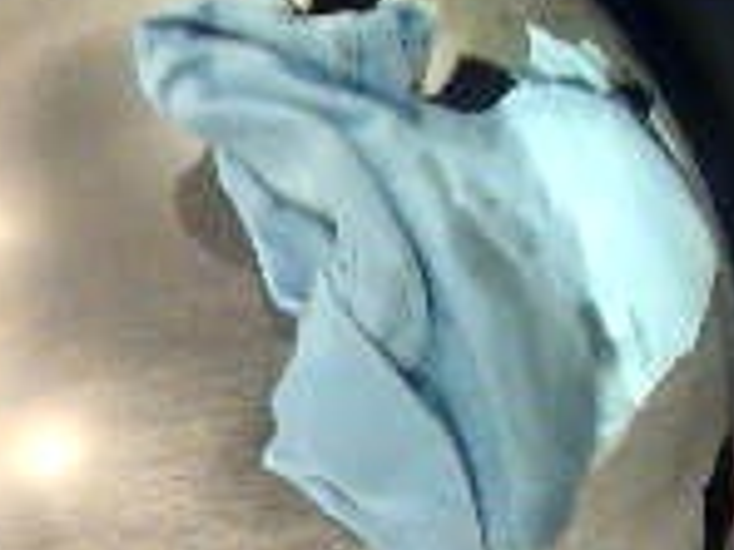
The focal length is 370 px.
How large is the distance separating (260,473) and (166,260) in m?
0.09

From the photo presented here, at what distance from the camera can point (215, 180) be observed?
138 millimetres

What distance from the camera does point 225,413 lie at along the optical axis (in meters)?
0.12

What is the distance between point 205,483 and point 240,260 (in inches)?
3.21

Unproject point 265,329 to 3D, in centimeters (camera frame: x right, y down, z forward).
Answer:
(-3.3, 1.8, 13.0)

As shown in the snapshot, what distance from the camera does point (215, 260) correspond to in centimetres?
13.1

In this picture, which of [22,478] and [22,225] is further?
[22,225]

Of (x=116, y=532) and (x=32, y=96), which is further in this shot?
(x=32, y=96)

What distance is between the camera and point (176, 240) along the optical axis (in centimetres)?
12.9

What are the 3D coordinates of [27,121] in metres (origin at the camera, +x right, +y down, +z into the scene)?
(-0.129, -0.085, 0.125)

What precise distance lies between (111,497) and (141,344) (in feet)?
0.21

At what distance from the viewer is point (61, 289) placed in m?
0.11

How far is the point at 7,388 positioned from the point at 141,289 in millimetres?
73

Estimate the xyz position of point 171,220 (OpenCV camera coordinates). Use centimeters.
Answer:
(-6.6, -2.3, 13.0)

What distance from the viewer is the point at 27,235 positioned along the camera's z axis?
0.372ft

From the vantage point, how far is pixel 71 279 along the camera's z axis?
11.4 centimetres

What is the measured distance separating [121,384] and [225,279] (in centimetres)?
5.4

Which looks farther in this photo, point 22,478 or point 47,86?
point 47,86

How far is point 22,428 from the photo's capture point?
0.09 m

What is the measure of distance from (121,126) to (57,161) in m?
0.03

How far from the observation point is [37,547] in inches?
3.25
